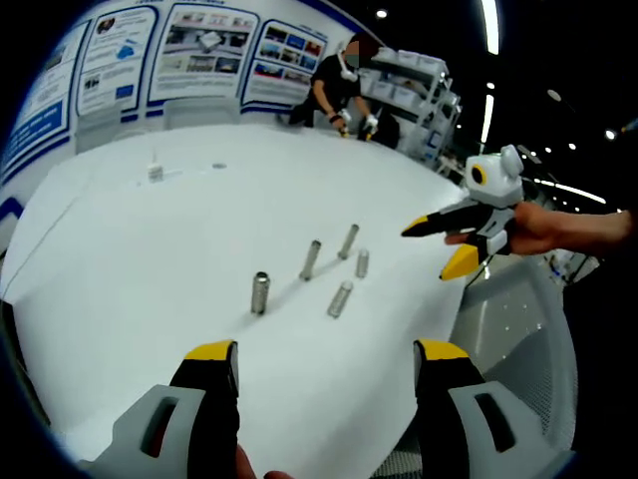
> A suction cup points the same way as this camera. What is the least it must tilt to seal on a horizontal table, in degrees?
54
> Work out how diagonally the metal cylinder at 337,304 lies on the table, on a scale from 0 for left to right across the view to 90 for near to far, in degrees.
66
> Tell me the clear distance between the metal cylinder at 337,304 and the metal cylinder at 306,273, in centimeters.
3.7
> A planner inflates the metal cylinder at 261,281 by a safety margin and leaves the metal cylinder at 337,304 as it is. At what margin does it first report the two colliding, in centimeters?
7.3
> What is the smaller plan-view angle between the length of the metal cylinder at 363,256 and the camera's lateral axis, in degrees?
85
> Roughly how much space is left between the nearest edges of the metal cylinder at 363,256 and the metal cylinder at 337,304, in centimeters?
3.3
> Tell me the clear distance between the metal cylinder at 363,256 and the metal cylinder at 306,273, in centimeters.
7.3
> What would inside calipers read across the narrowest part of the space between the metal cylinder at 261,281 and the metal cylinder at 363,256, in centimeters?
14.4
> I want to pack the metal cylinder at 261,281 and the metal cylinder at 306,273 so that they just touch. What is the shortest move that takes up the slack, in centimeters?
6.9
